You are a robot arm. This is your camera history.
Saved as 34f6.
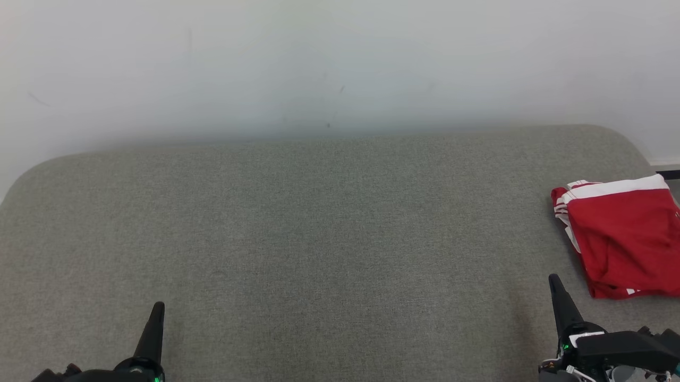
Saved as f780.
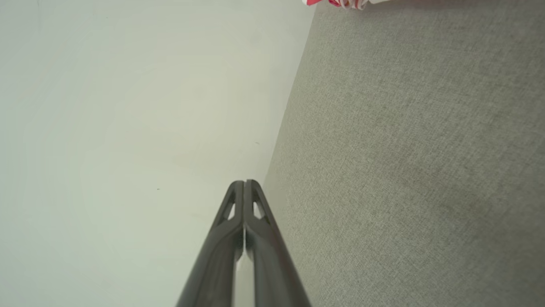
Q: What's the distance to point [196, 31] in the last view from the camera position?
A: 54.7 cm.
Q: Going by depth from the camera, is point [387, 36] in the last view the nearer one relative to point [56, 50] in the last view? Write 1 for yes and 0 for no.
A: 1
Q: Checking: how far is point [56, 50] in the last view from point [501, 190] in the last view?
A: 73.4 cm.
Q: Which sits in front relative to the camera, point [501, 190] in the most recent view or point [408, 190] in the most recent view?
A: Point [501, 190] in the most recent view.
